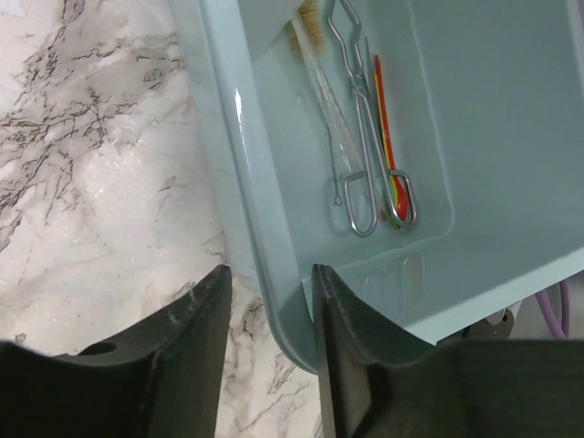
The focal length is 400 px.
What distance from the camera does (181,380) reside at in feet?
0.25

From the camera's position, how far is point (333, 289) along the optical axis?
11.4 cm

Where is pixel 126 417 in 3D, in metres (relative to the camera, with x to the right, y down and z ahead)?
(-0.024, 0.028, 0.056)

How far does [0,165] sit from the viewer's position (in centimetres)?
22.4

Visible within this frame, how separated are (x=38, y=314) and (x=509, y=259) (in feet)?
0.88

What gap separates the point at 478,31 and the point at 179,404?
0.29 m

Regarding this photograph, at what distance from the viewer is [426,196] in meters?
0.32

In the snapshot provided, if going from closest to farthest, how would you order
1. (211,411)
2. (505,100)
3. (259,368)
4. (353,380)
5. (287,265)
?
(353,380), (211,411), (287,265), (505,100), (259,368)

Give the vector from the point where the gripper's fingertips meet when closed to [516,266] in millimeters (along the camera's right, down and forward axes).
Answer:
(123, 4, 54)

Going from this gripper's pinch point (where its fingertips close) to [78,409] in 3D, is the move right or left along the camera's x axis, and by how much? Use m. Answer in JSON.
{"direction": "left", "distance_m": 0.018}

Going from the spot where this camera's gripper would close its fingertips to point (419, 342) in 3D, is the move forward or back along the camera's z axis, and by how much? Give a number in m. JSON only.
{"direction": "back", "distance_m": 0.071}

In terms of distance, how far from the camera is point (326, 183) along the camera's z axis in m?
0.31

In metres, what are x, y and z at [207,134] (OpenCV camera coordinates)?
(-0.058, -0.057, 0.270)

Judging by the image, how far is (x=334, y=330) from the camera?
0.288ft

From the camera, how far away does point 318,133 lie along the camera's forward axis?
311 mm

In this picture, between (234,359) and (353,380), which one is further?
(234,359)

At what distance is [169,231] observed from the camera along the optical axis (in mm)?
261

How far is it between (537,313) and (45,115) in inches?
18.59

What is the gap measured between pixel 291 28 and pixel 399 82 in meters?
0.10

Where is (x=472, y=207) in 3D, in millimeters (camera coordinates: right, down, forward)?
(130, -8, 285)

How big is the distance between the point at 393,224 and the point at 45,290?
0.25 m

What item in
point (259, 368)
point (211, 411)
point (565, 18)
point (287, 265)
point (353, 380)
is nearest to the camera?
point (353, 380)

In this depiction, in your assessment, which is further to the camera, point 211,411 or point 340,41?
point 340,41

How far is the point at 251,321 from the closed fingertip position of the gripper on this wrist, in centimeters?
14.4

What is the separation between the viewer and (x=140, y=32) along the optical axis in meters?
0.26

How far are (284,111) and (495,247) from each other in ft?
0.57

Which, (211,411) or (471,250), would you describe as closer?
(211,411)
